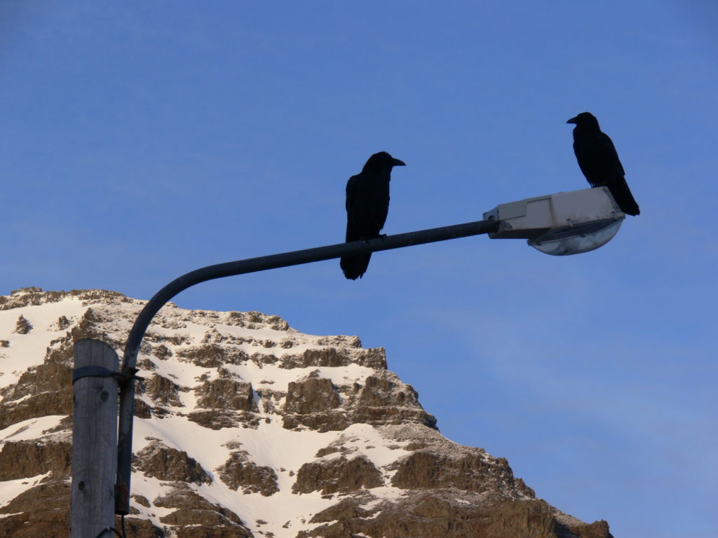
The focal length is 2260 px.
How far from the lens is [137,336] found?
51.5 ft

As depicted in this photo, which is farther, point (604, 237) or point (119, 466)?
point (604, 237)

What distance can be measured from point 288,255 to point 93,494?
3022mm

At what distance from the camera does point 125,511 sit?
15.7 metres

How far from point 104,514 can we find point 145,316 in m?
1.51

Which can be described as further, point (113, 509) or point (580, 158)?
point (580, 158)

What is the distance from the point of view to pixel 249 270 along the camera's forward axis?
55.4 feet

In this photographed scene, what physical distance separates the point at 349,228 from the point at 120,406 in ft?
71.4

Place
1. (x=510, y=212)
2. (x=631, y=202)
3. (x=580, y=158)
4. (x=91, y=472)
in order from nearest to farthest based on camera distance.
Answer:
1. (x=91, y=472)
2. (x=510, y=212)
3. (x=631, y=202)
4. (x=580, y=158)

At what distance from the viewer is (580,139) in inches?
1449

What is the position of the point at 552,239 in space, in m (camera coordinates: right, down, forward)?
(1.70, -0.26, 19.86)

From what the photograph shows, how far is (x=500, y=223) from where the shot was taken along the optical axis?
1914 centimetres

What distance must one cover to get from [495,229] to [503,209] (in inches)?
8.3

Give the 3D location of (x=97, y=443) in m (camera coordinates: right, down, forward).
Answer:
(-1.76, 1.18, 15.27)

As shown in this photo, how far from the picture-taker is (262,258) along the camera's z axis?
55.9 ft

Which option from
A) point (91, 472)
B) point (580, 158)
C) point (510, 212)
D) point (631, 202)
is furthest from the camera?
point (580, 158)

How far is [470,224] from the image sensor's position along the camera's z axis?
18812 mm

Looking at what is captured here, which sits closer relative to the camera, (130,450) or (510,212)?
(130,450)

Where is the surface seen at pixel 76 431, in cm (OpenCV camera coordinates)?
(-193, 112, 1549)

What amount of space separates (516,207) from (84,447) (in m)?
5.46

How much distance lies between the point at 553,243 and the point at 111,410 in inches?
224

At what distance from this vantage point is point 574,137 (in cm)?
3822

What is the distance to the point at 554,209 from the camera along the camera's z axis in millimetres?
19437
